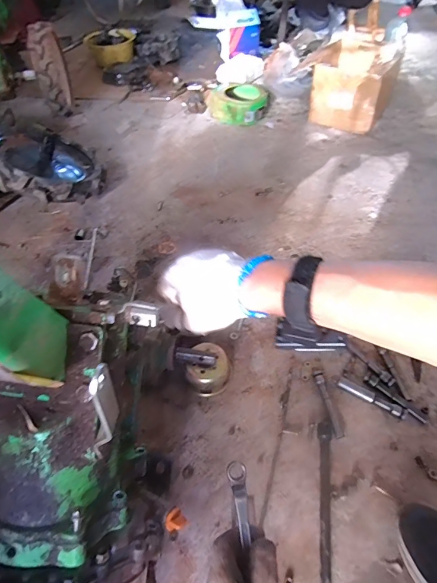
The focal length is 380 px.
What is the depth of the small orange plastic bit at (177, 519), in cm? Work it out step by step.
Endpoints: (169, 510), (181, 529)
Real size ≈ 2.9 cm
Size in the image = √((181 - 169)² + (529 - 510)²) = 22 px
Distance = focal length × real size / size in the image = 380 × 2.9 / 22 = 50.1 cm
